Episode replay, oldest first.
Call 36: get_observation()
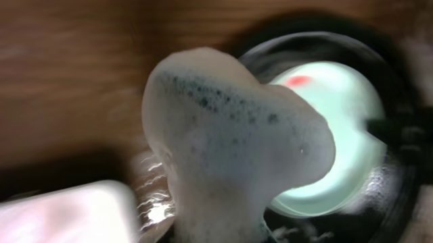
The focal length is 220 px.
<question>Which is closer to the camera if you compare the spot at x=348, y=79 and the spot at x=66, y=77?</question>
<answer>The spot at x=66, y=77</answer>
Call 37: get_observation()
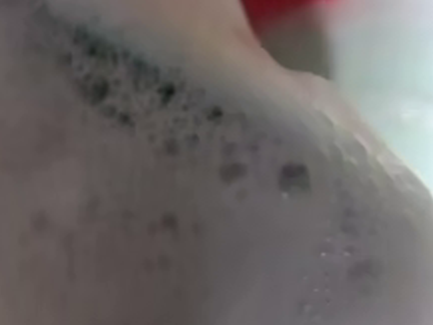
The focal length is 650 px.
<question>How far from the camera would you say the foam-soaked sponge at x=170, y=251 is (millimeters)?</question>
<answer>80 millimetres</answer>
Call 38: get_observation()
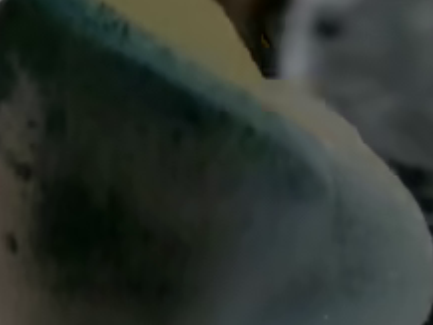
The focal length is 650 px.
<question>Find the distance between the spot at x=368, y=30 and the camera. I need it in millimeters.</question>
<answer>259 millimetres</answer>
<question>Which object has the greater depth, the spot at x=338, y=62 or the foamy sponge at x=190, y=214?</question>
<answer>The spot at x=338, y=62</answer>
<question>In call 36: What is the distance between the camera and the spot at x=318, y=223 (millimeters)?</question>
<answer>303 millimetres</answer>
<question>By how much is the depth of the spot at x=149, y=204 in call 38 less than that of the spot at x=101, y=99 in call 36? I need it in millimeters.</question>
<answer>141 millimetres</answer>
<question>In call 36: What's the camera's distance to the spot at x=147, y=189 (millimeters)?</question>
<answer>241 millimetres</answer>
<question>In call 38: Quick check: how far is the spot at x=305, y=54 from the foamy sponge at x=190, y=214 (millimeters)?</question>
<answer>187 millimetres</answer>
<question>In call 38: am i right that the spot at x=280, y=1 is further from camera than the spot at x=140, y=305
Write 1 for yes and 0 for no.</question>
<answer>1</answer>
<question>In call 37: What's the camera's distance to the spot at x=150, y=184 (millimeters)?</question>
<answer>80 millimetres</answer>
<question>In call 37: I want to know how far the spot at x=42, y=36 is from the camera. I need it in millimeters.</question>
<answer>80 millimetres</answer>
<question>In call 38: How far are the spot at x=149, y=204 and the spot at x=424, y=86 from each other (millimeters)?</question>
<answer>210 millimetres</answer>
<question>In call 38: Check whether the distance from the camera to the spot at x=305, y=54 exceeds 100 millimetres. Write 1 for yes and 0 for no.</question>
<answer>1</answer>
